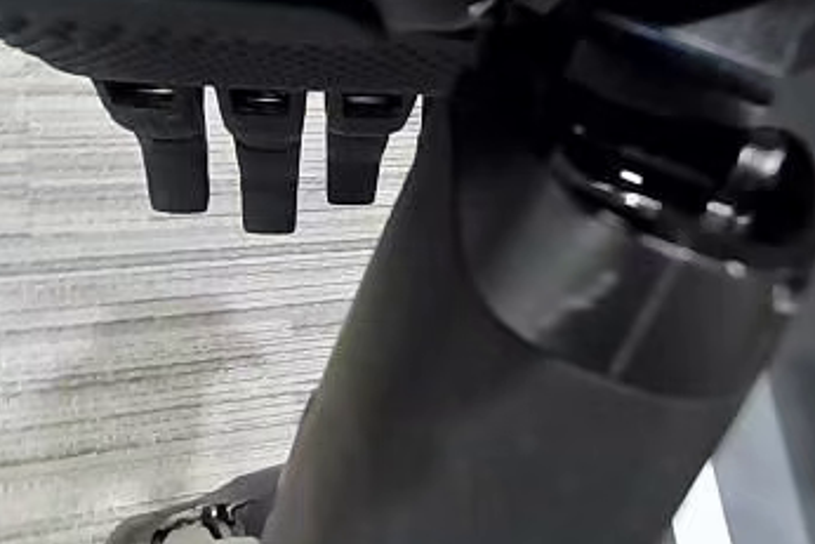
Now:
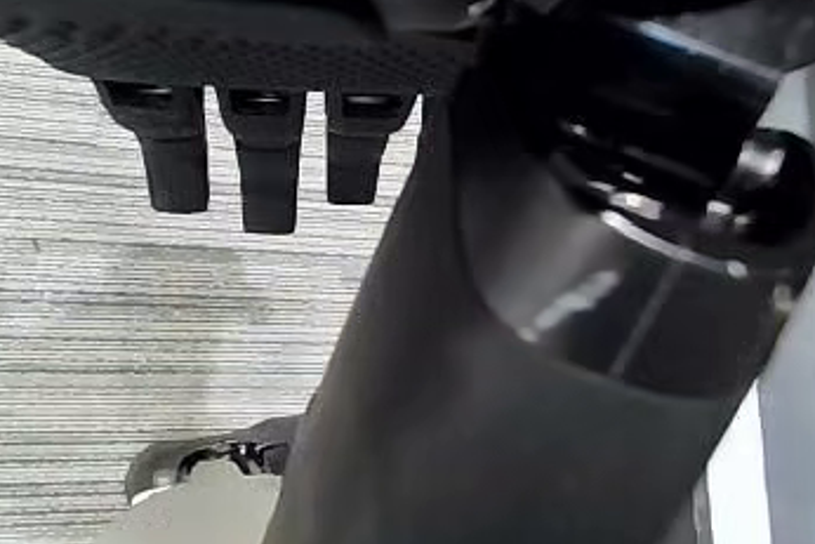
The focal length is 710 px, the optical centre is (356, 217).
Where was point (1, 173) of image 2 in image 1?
out of view
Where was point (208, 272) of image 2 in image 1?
[157, 341]
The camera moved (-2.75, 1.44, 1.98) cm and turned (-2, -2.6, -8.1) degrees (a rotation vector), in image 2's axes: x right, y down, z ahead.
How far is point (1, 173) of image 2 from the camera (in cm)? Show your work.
In image 1: out of view, so can't triangulate
Estimated depth: about 54.2 cm
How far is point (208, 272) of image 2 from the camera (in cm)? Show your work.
In image 1: (157, 341)
Lens distortion: small
With the camera's turn undone = (157, 341) rotated by (2, 2.6, 8.1) degrees = (179, 288)
Disparity in x = 179 - 208 = -29 px
Pixels from centre = 179 - 356 = -177 px
Depth = (focal length * move right - pixels from centre * move ahead) / disparity = (710 * (-2.75) - (-177) * 1.98) / (-29) = (-1952.5 - (-350.46)) / (-29) = -1602.04 / (-29) = 55.2 cm
